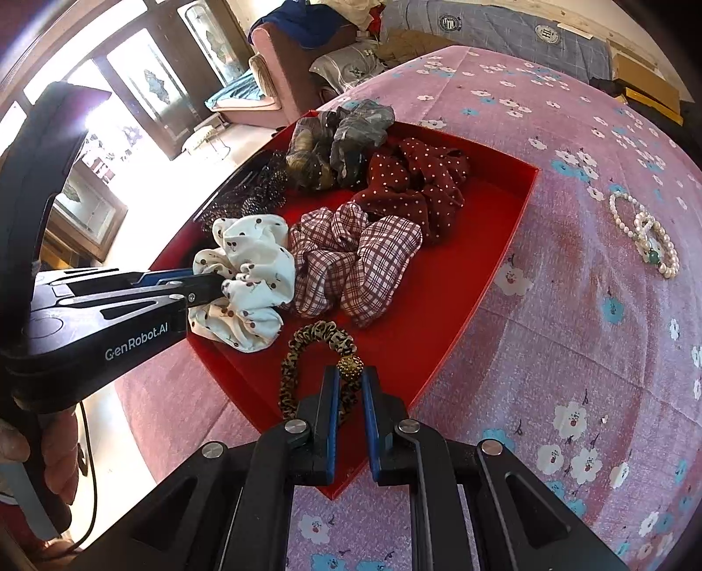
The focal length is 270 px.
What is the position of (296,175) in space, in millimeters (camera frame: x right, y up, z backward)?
(-42, 105, -202)

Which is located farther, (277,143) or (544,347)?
(277,143)

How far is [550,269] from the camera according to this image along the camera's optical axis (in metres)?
0.14

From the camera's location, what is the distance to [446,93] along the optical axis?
0.26 m

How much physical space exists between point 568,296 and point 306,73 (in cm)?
182.1

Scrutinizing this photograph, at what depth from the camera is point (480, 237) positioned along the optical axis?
0.533ft

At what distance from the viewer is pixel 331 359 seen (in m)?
0.15

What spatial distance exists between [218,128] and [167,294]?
315.9 centimetres

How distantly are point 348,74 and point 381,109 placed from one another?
4.763 feet

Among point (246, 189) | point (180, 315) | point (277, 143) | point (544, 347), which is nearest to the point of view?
point (180, 315)

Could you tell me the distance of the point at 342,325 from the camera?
0.531 feet

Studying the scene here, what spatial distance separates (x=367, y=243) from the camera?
0.477ft

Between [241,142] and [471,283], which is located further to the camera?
[241,142]

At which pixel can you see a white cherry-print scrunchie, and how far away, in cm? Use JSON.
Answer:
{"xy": [250, 281], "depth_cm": 13.7}

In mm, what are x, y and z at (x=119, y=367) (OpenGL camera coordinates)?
(-75, -21, -63)

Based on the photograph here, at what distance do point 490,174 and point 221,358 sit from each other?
0.24m

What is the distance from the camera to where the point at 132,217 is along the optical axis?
6.883ft

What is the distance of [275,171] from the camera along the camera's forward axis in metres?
0.20

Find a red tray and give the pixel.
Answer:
(492, 265)

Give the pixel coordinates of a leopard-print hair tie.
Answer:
[320,336]
